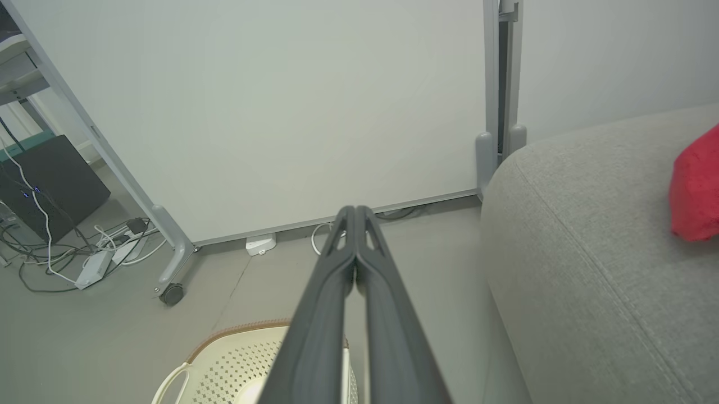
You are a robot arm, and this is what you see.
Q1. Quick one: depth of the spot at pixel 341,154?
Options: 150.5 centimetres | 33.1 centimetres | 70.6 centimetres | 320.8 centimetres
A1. 70.6 centimetres

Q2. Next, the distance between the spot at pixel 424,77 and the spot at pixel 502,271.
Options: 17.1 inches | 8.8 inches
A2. 17.1 inches

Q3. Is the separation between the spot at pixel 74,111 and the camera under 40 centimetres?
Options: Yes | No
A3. No

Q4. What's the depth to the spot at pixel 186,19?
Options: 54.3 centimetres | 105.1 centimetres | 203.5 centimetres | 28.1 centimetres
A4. 54.3 centimetres

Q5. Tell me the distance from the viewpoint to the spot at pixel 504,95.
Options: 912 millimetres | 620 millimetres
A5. 620 millimetres

